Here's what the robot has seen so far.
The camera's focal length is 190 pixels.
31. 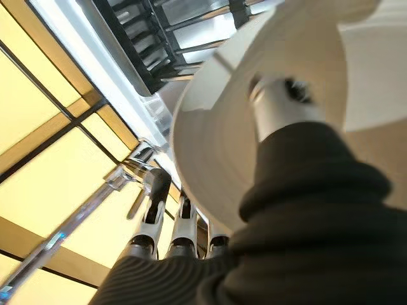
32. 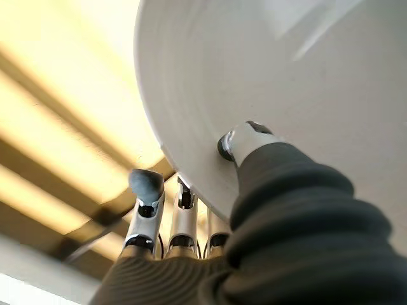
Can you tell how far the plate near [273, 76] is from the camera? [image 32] Around 0.148 meters.
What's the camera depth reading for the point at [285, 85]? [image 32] Around 0.148 meters.
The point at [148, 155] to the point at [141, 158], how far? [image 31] Around 0.011 meters.
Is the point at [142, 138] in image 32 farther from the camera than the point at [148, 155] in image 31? Yes.
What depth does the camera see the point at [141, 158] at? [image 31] Around 0.311 meters.
